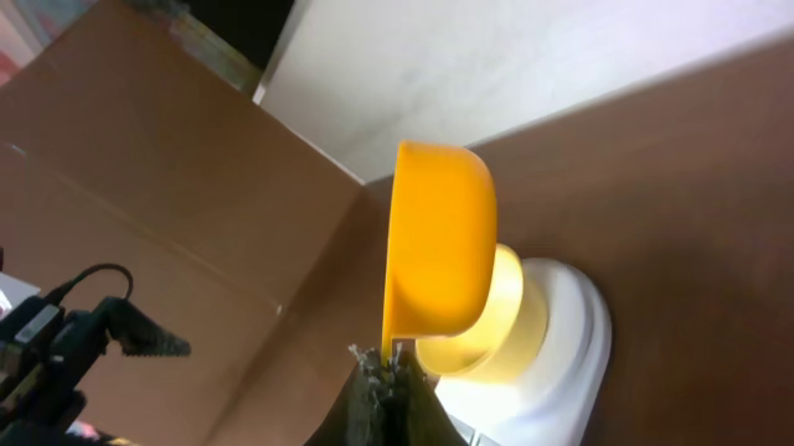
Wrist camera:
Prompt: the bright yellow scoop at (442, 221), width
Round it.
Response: It's about 3 centimetres across.

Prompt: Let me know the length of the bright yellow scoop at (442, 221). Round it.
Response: Probably 5 centimetres.

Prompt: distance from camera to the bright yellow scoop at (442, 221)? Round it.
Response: I'd estimate 10 centimetres.

